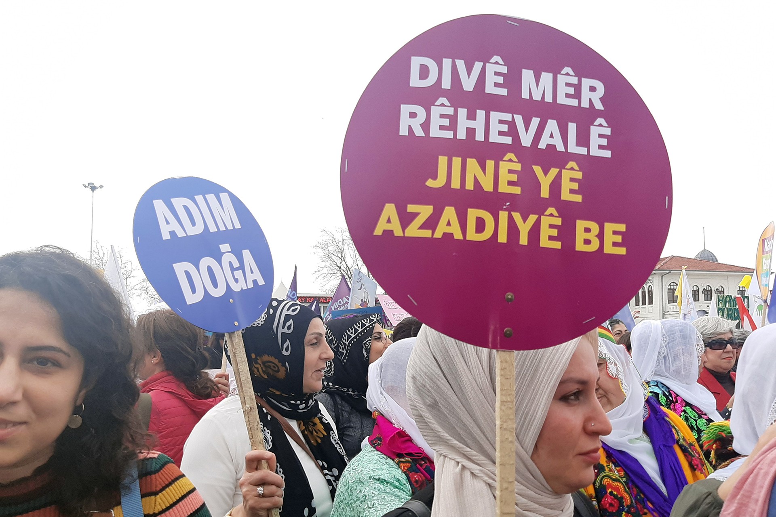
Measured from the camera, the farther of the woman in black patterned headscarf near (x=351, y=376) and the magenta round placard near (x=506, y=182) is the woman in black patterned headscarf.
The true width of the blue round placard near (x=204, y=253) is one foot.
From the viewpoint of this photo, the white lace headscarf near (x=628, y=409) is six feet away.
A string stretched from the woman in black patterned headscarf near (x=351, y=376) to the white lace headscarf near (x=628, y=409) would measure three feet.
